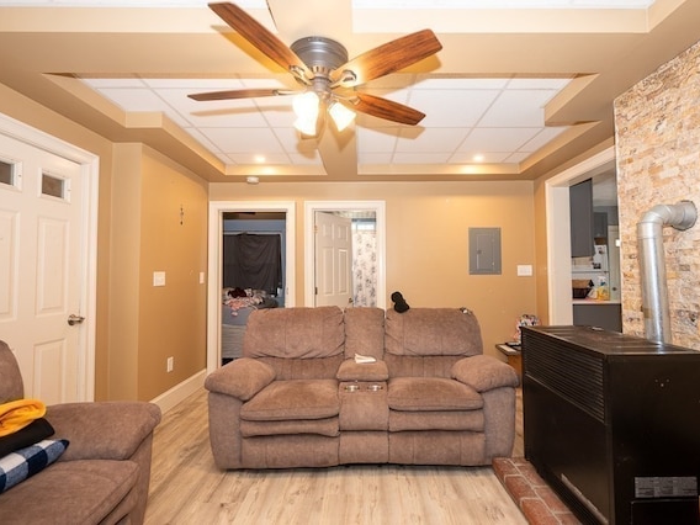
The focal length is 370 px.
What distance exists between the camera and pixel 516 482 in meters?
1.95

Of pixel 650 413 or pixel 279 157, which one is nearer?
pixel 650 413

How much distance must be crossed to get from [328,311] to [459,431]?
4.21 feet

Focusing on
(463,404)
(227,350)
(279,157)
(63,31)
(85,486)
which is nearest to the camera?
(85,486)

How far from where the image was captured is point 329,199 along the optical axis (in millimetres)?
4387

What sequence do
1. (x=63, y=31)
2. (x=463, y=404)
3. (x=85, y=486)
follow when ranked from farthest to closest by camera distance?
(x=463, y=404)
(x=63, y=31)
(x=85, y=486)

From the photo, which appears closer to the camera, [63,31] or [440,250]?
[63,31]

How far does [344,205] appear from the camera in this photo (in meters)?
4.35

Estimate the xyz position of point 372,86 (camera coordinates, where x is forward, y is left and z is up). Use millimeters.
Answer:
(2287, -145, 1087)

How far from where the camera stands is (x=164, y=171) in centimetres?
345

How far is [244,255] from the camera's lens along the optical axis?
19.7ft

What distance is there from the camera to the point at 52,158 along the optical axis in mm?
2605

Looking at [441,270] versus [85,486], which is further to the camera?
[441,270]

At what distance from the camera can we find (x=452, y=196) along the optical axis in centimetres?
433

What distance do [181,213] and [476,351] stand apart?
3045mm

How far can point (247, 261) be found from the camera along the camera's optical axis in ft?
19.6

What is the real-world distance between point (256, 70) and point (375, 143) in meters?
1.50

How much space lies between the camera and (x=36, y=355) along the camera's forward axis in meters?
2.49

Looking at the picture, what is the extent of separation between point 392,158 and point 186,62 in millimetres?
2259

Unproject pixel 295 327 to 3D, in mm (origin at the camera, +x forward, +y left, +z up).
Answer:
(2859, 415, -495)

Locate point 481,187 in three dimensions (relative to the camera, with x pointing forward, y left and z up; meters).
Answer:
(4.32, -1.56, 0.88)

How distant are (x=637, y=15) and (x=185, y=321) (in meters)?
4.10

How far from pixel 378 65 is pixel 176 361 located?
3.33m
